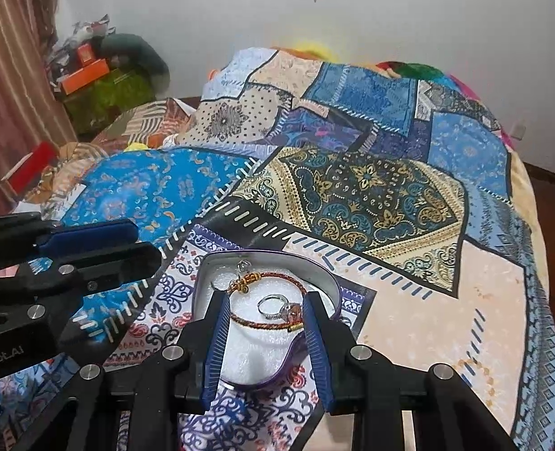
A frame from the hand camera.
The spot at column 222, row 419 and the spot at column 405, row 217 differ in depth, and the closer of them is the spot at column 222, row 419.
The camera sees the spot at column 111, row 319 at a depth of nineteen centimetres.
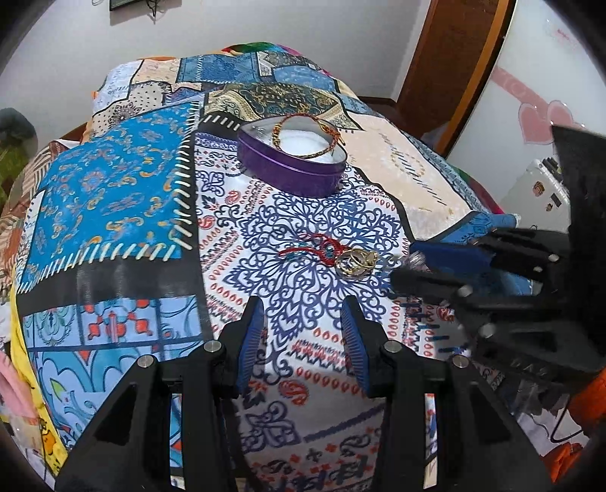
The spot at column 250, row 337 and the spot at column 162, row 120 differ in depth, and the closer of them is the spot at column 250, row 337.
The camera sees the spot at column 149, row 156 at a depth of twenty centimetres.
